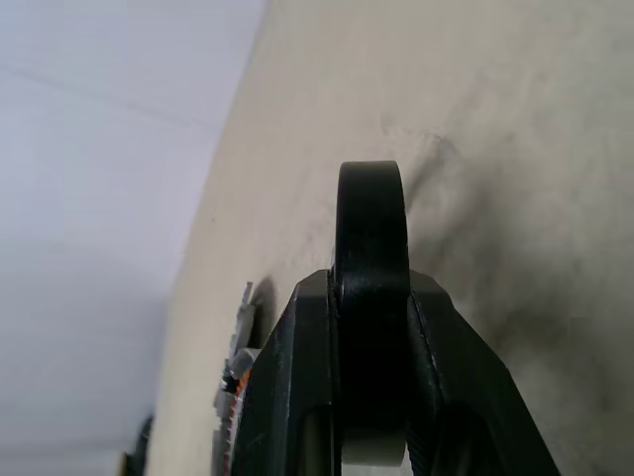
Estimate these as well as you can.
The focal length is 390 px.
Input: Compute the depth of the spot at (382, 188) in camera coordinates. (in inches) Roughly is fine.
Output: Around 3 inches.
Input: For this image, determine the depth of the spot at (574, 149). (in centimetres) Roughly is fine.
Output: 9 centimetres from the camera.
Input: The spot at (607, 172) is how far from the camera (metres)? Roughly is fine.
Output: Approximately 0.08 metres.
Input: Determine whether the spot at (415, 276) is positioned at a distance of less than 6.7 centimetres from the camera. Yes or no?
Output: No.
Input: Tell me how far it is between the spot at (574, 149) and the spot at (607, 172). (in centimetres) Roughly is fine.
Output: I'd say 1 centimetre.
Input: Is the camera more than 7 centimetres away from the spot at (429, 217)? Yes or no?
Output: Yes.
